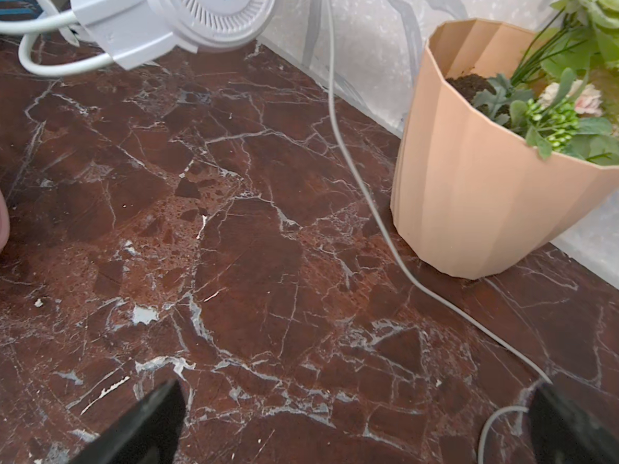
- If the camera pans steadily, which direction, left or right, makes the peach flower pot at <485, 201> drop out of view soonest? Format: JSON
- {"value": "left"}
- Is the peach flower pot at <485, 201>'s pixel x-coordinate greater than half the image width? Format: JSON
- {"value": "yes"}
